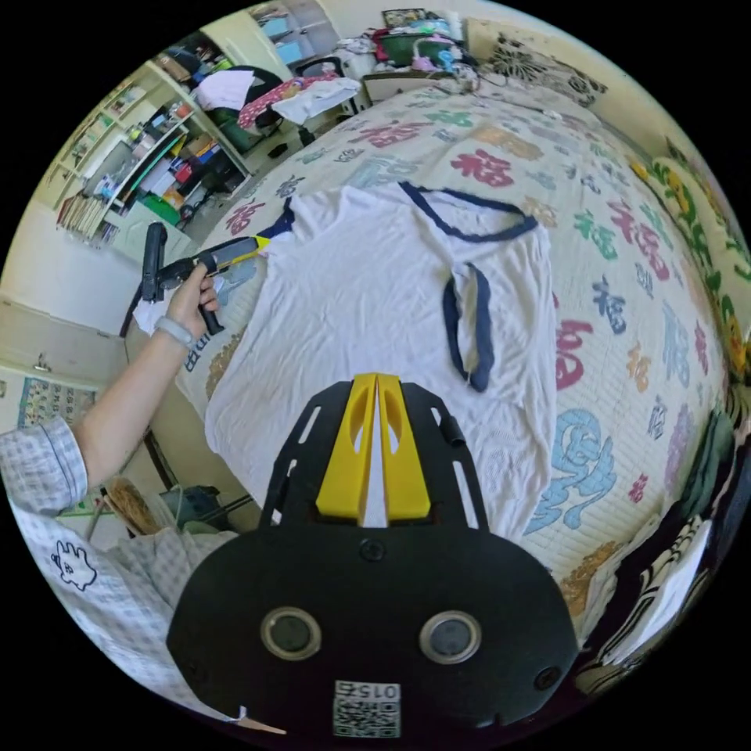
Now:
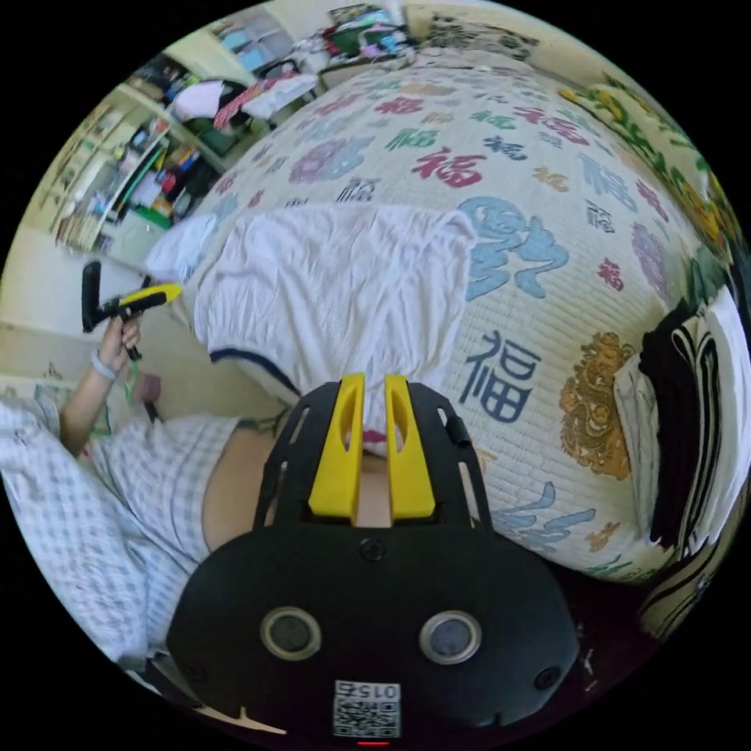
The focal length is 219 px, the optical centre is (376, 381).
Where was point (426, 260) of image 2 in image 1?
[502, 494]
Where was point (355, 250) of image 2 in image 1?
hidden
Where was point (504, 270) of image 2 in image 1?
[561, 505]
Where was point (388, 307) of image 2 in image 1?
hidden
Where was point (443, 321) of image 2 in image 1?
hidden
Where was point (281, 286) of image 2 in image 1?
hidden
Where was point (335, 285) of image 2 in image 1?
hidden
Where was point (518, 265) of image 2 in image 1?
[573, 500]
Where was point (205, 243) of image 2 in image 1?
hidden
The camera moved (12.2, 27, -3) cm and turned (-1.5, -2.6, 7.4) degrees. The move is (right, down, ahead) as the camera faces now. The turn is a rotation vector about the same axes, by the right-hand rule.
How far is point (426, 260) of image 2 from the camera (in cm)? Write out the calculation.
In image 1: (502, 494)
Lens distortion: too large to triangulate
Depth ≈ 25.5 cm
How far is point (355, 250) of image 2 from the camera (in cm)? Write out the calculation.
In image 1: hidden, so can't triangulate
Depth ≈ 28.3 cm
